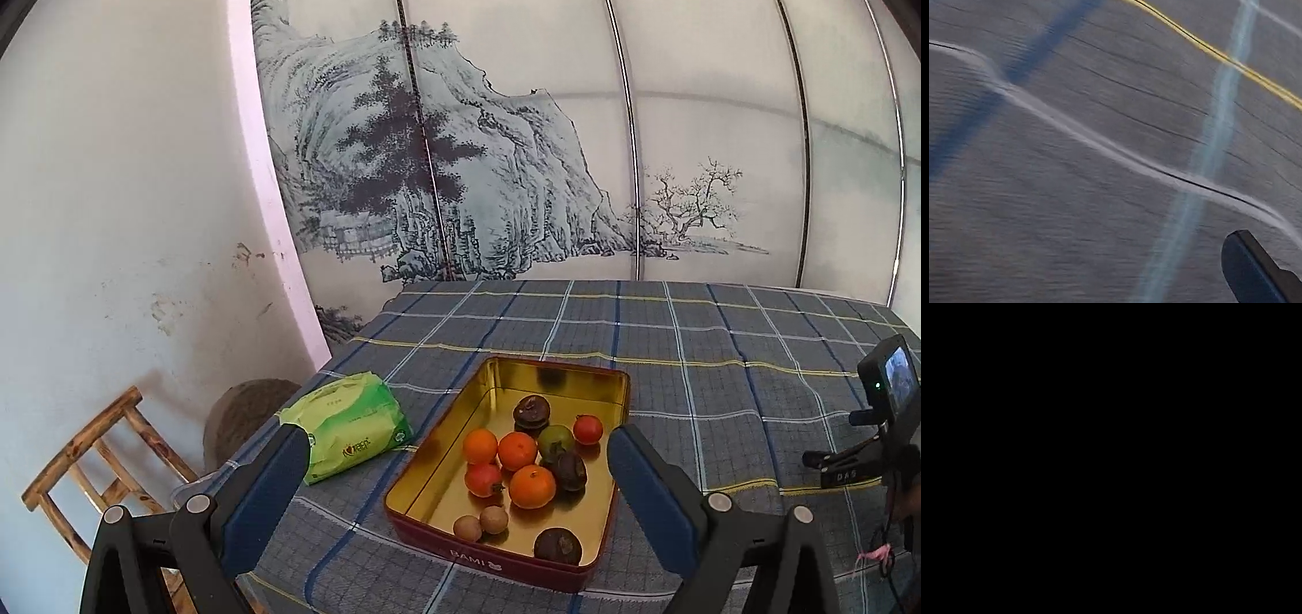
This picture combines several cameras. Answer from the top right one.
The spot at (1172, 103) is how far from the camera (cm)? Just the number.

18.6

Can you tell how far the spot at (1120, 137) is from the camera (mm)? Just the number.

165

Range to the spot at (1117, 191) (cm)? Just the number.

15.0

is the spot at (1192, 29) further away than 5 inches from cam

Yes

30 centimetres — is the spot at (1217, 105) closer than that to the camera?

Yes

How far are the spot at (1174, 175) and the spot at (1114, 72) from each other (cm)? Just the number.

6.6

